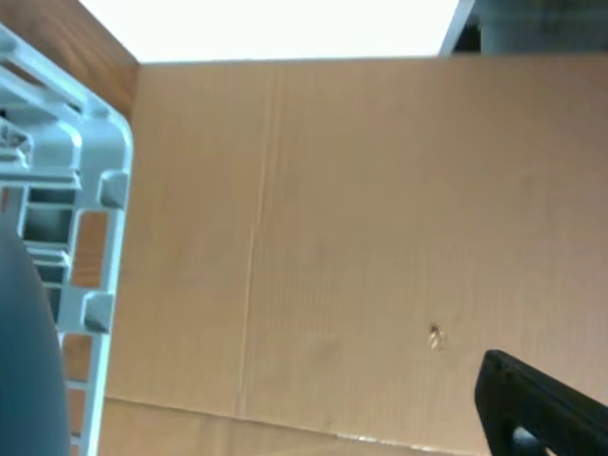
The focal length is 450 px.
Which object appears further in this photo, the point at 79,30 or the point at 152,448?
the point at 152,448

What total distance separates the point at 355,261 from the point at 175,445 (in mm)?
285

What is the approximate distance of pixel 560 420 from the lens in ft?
0.25

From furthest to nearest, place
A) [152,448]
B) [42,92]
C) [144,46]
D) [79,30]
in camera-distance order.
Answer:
[144,46], [152,448], [79,30], [42,92]

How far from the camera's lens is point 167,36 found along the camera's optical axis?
50.2 centimetres

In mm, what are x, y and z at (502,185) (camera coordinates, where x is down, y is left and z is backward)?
(-45, -205, -492)

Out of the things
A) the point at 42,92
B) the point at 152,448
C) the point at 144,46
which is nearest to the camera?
the point at 42,92

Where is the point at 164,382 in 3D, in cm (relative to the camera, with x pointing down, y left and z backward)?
(17.6, 15.8, -49.3)

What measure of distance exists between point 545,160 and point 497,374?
463 mm

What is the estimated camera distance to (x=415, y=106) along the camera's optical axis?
0.52m

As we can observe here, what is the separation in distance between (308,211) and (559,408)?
43.5cm

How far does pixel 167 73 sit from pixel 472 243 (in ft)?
1.36

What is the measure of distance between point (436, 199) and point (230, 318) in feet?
0.85

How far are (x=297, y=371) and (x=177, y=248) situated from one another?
195 millimetres

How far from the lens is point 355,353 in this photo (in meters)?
0.48

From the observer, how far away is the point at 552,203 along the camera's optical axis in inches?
19.05

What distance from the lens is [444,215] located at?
19.37 inches

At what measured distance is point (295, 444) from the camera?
47.0 centimetres

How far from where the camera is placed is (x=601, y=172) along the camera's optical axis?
48.4 centimetres

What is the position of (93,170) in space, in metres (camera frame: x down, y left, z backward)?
(-0.047, 0.171, -0.344)

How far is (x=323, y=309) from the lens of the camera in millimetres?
488

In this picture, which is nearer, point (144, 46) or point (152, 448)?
point (152, 448)
